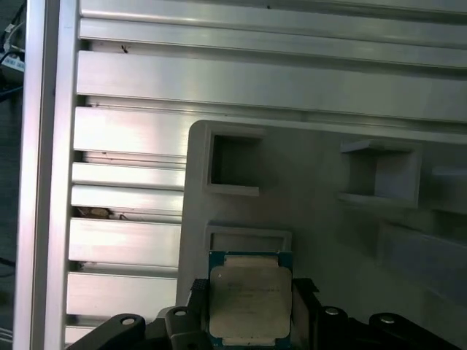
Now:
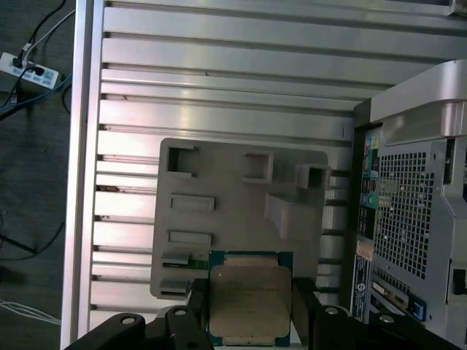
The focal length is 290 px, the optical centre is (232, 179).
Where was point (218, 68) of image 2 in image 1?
out of view
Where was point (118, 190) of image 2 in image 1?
[112, 215]
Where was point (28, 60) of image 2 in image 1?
[11, 43]
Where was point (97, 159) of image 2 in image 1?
[73, 159]
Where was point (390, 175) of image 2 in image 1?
out of view
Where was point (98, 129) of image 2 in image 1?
[76, 105]
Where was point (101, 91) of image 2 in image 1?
[79, 35]
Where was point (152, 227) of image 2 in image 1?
[172, 281]
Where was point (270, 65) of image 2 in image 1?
out of view
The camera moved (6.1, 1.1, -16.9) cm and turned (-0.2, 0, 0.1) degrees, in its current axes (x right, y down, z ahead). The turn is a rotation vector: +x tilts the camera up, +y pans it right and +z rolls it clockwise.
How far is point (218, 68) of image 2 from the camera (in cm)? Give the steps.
In image 1: out of view, so can't triangulate
Depth by eye ~ 37.5 cm
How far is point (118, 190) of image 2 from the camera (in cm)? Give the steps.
In image 1: (112, 215)
Lens distortion: small
Without the rotation = (112, 215) rotated by (0.2, 0, -0.1) degrees = (112, 214)
Disparity in y = 214 - 190 = 24 px
Pixels from centre = 214 - 179 = 35 px
Depth = (focal length * move down - pixels from centre * move ahead) / disparity = (290 * 1.1 - 35 * (-16.9)) / 24 = (319 - (-591.5)) / 24 = 910.5 / 24 = 37.9 cm
